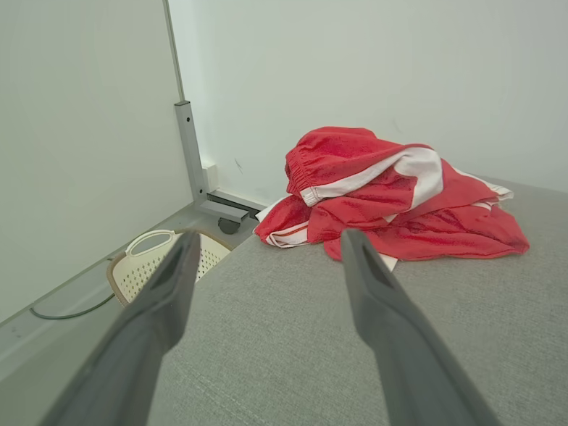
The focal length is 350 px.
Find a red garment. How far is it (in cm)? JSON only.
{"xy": [377, 185], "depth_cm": 37.0}
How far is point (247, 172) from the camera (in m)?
1.029
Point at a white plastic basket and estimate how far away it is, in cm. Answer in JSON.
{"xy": [132, 267], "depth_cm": 76.4}
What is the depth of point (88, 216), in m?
0.806
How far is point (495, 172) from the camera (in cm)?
65.8
